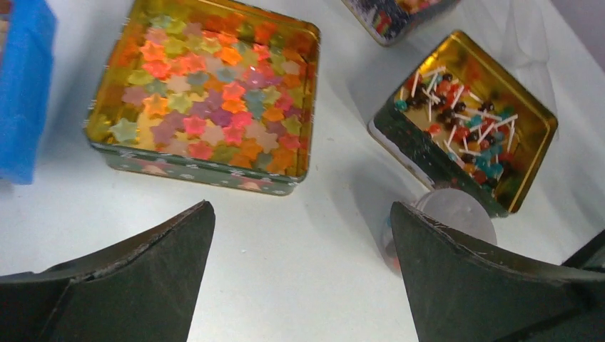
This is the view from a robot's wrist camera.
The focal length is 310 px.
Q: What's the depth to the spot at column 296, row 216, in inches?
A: The camera is 11.6 inches from the spot at column 296, row 216.
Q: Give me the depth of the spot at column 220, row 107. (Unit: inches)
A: I'd say 11.8 inches.
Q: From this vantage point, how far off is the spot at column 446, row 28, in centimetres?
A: That's 45.4 centimetres.
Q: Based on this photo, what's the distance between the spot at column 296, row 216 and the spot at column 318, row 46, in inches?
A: Roughly 6.6 inches in a straight line.
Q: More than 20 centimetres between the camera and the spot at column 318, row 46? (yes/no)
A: yes
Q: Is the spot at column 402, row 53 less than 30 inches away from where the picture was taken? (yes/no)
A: yes
